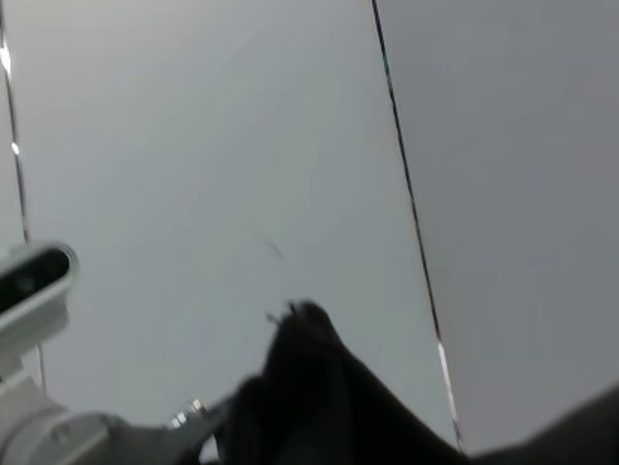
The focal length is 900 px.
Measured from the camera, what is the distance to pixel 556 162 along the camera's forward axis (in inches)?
31.40

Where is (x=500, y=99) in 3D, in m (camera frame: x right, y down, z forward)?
(0.178, -0.125, 0.862)

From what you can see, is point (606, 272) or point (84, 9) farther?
point (84, 9)

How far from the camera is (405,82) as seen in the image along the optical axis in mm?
1008

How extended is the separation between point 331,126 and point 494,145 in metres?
0.203

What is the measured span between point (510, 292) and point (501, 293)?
0.013 m

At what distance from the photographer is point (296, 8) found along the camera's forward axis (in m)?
1.019

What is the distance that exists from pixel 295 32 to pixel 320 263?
0.263 metres

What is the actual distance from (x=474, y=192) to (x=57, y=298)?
0.571 metres

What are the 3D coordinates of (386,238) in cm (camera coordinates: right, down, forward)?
(8.5, 0.7, 100.1)

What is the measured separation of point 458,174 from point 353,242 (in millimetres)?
136

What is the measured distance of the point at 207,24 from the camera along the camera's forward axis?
3.181 feet

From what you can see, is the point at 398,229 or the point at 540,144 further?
the point at 398,229

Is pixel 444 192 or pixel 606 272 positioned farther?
pixel 444 192

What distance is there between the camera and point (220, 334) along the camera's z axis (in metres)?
0.901

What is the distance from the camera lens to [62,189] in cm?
86.8

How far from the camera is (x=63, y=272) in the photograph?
16.46 inches

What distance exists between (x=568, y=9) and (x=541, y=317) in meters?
0.268

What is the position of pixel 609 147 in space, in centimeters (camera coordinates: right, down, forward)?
(23.9, -6.8, 74.0)

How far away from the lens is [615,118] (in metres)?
0.731

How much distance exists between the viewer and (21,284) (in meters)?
0.403
